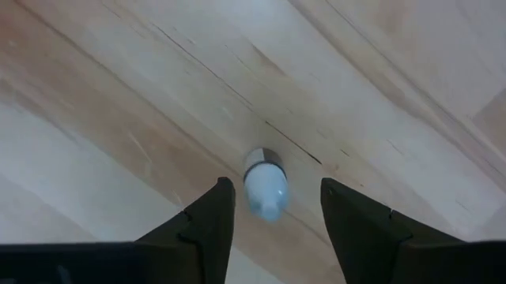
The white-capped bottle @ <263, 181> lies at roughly 4 inches from the camera.
